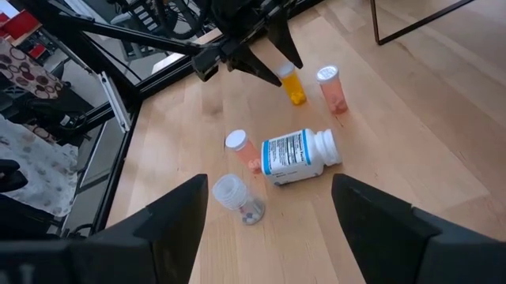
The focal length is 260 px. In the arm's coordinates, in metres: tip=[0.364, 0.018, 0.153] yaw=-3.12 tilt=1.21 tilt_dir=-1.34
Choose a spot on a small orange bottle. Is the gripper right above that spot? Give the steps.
Small orange bottle: pixel (294, 85)
Where the gripper would land: below the picture
Gap right in the picture: about -0.008 m
Gap up in the picture: about 0.247 m
Picture right, in the arm's axes = (cos(yaw), sin(yaw)) = (cos(-3.12), sin(-3.12)) = (-1.000, -0.022)
Picture up, in the arm's axes = (-sin(yaw), cos(yaw)) = (0.022, -1.000)
Move = gap right * picture right + gap up * picture up = -0.008 * (-1.000, -0.022) + 0.247 * (0.022, -1.000) = (0.013, -0.247) m
Goal = tip + move = (0.364, 0.018) + (0.013, -0.247) = (0.377, -0.229) m
Distance to move = sqrt(0.013^2 + (-0.247)^2) = 0.247 m
Lined up (within 0.02 m)? 0.247 >= 0.02, so no
